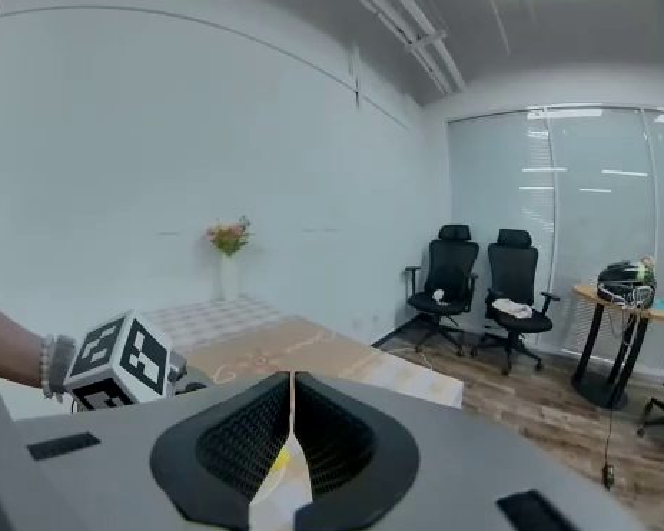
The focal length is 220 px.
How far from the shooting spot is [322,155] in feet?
3.948

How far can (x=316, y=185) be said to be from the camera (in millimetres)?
1202

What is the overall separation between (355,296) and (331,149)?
1025 mm

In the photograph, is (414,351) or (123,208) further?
(414,351)

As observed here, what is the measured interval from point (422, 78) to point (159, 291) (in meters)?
3.316

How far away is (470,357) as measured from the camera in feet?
5.707

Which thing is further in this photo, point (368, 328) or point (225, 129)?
point (368, 328)

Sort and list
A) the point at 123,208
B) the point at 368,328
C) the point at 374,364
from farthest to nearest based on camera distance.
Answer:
the point at 368,328 > the point at 123,208 > the point at 374,364

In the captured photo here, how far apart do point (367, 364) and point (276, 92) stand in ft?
4.194

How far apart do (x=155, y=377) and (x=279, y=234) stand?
3.209ft

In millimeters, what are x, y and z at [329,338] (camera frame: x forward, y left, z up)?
(602, 3, -208)

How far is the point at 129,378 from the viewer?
0.346 ft

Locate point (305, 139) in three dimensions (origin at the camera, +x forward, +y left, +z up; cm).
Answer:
(110.0, 13.2, 70.6)

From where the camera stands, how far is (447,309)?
5.821 feet

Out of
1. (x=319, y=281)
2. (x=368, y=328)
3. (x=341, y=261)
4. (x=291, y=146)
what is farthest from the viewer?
(x=368, y=328)

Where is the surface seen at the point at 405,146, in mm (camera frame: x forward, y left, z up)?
(1914, -734, 1131)

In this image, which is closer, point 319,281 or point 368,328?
point 319,281

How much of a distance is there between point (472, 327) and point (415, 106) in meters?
2.474

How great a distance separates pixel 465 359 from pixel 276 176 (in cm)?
203.8

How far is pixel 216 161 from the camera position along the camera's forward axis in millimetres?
788

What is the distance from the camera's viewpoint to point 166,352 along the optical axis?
0.542 ft

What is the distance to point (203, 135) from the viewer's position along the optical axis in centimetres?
72.7

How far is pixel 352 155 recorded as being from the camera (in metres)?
1.392
